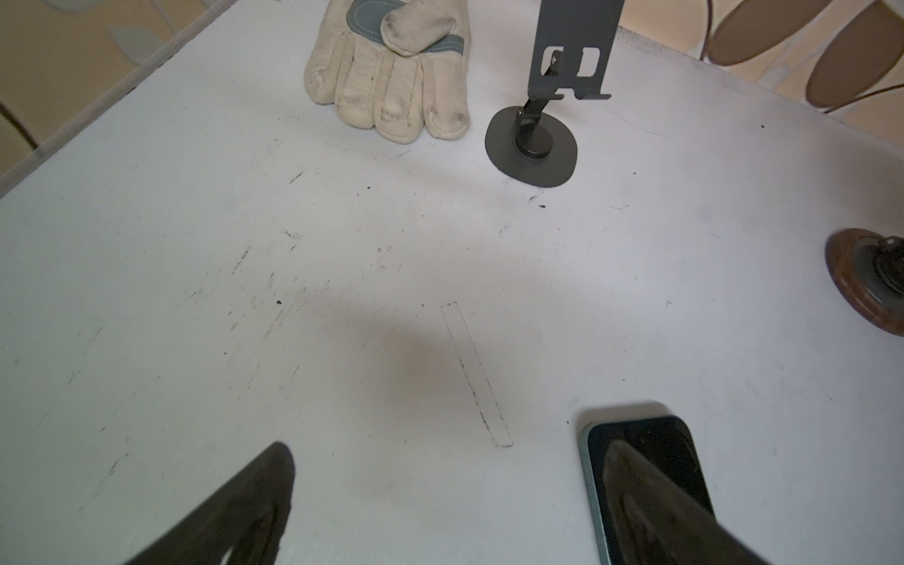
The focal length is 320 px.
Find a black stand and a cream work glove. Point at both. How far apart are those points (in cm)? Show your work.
Black stand: pixel (532, 149), depth ≈ 26.8 cm
Cream work glove: pixel (387, 63), depth ≈ 26.6 cm
Offset across the image ≈ 14.0 cm
Depth offset = 26.8 - 26.6 = 0.2 cm
Total distance = sqrt(offset across the image^2 + depth offset^2) = sqrt(14.0^2 + 0.2^2) = 14.0 cm
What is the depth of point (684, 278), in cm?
24.8
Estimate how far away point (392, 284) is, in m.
0.21
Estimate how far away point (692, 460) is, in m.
0.20
